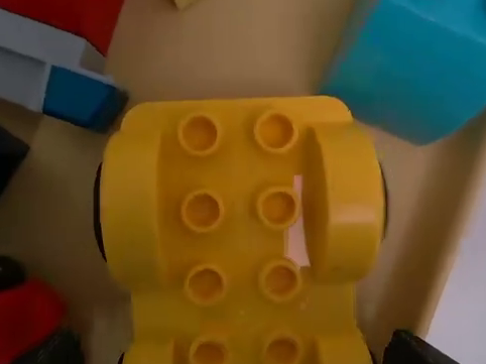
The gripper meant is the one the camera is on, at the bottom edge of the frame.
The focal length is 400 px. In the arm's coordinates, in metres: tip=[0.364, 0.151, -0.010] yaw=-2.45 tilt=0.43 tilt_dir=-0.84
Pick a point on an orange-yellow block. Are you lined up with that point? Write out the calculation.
Orange-yellow block: at (247, 357)
Spot straight below the gripper: (230, 353)
Gap right in the image ~ 0.004 m
Gap up in the image ~ 0.005 m
Image right, in the arm's axes = (cos(yaw), sin(yaw)) = (cos(-2.45), sin(-2.45)) = (-0.770, -0.638)
Image up, in the arm's axes = (-sin(yaw), cos(yaw)) = (0.638, -0.770)
Move = gap right * image right + gap up * image up = 0.004 * (-0.770, -0.638) + 0.005 * (0.638, -0.770) = (0.000, -0.006) m
Goal = tip + move = (0.364, 0.151) + (0.000, -0.006) = (0.364, 0.145) m
Distance to move = sqrt(0.000**2 + (-0.006)**2) = 0.006 m
Lined up (within 0.02 m)? 0.006 < 0.02, so yes
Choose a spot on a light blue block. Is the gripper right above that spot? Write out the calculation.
Light blue block: at (438, 37)
Spot straight below the gripper: (230, 353)
Gap right in the image ~ 0.042 m
Gap up in the image ~ 0.069 m
Image right, in the arm's axes = (cos(yaw), sin(yaw)) = (cos(-2.45), sin(-2.45)) = (-0.770, -0.638)
Image up, in the arm's axes = (-sin(yaw), cos(yaw)) = (0.638, -0.770)
Move = gap right * image right + gap up * image up = 0.042 * (-0.770, -0.638) + 0.069 * (0.638, -0.770) = (0.012, -0.080) m
Goal = tip + move = (0.364, 0.151) + (0.012, -0.080) = (0.376, 0.071) m
Distance to move = sqrt(0.012**2 + (-0.080)**2) = 0.081 m
Lined up (within 0.02 m)? 0.081 >= 0.02, so no
